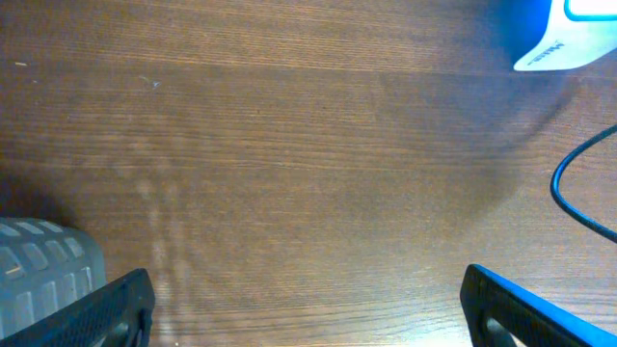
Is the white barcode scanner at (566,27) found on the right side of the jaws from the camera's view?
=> yes
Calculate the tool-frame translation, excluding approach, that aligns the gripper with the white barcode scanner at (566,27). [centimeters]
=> right 23.7 centimeters, up 6.8 centimeters
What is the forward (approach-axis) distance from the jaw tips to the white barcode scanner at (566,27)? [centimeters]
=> around 24.6 centimeters
